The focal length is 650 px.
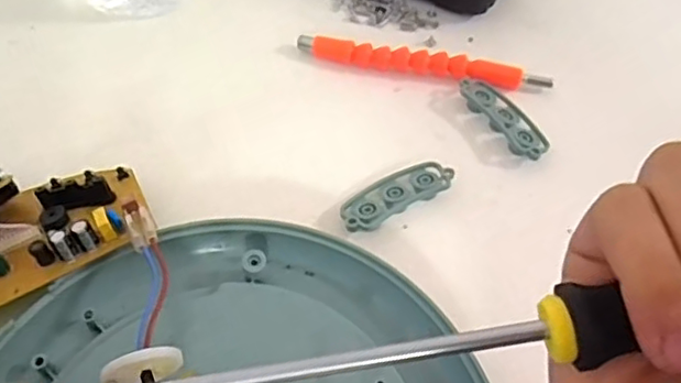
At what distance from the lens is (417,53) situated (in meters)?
0.428

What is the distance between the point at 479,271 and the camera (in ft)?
1.161

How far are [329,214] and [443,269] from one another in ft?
0.231

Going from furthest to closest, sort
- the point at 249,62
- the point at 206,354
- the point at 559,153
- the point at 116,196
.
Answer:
1. the point at 249,62
2. the point at 559,153
3. the point at 116,196
4. the point at 206,354

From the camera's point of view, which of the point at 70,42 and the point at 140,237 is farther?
the point at 70,42

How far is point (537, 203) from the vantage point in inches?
14.77

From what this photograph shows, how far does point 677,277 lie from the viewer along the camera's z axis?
0.166m

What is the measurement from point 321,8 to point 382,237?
0.194 m

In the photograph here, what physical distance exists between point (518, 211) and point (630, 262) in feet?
0.675

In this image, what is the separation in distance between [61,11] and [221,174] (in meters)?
0.199

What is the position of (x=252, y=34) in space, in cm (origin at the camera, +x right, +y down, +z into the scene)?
(-6.4, -11.4, 46.0)

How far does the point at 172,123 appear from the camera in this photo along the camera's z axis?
408 mm

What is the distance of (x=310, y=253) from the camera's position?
1.132 feet

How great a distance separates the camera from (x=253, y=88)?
42.6 centimetres

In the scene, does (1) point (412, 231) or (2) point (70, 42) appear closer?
(1) point (412, 231)

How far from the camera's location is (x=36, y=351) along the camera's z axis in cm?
31.3

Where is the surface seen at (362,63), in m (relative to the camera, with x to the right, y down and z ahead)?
(0.014, -0.086, 0.429)

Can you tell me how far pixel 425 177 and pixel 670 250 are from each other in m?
0.219

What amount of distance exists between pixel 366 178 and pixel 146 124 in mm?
144

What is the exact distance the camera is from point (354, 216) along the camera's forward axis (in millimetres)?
365

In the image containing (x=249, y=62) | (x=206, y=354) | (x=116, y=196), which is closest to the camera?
(x=206, y=354)

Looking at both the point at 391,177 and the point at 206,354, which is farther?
the point at 391,177

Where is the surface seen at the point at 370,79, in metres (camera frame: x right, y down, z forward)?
(0.019, -0.075, 0.428)
